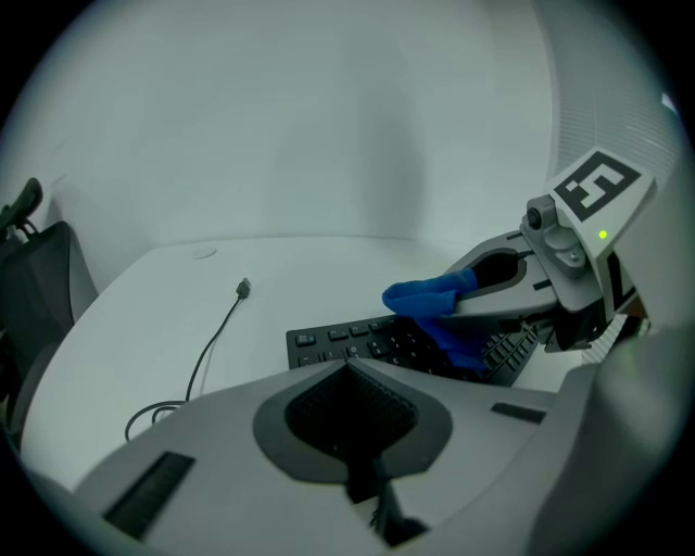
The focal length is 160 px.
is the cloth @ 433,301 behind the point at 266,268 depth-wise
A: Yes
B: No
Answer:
B
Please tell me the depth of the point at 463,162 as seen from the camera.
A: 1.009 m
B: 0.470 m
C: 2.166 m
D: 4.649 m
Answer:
B
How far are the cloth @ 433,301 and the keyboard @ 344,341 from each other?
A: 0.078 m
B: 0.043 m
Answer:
A
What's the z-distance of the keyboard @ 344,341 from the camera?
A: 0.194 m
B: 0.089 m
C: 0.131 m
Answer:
C
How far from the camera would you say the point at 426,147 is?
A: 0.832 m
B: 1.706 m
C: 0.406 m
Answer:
C
